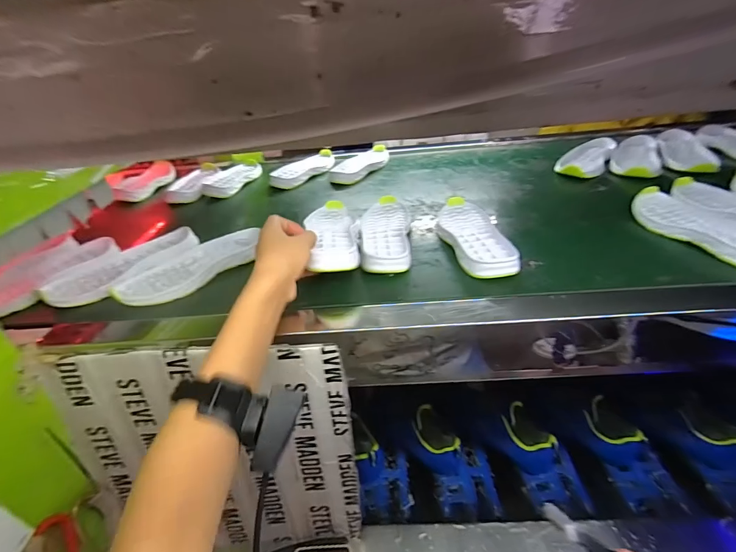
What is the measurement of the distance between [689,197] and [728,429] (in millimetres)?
367

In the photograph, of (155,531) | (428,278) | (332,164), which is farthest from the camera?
(332,164)

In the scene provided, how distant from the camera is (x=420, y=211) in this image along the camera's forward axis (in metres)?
0.660

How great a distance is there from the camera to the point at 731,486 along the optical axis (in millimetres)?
577

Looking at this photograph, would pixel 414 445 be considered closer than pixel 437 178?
Yes

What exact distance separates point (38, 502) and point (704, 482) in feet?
3.062

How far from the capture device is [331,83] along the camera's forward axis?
0.109m

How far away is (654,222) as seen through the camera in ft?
1.769

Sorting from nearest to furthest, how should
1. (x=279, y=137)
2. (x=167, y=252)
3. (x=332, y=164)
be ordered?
(x=279, y=137)
(x=167, y=252)
(x=332, y=164)

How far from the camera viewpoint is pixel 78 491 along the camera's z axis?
17.85 inches

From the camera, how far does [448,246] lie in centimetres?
54.9

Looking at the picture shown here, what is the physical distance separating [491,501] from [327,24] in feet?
2.272

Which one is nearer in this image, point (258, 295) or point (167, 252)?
point (258, 295)

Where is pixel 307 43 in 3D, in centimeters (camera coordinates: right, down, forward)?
(-1.7, -6.5, 10.5)

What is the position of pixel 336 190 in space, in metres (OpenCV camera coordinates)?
(-0.067, -0.182, 0.799)

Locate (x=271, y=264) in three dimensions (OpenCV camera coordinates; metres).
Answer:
(-0.099, -0.011, 0.382)

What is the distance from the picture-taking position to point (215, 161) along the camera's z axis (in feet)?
3.417

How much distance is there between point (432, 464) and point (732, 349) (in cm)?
79.0

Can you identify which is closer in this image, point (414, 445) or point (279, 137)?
point (279, 137)

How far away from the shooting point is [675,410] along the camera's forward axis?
62.5 centimetres

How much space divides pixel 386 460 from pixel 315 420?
0.303 meters

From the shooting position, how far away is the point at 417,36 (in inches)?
4.01

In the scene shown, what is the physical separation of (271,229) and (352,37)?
0.355 m
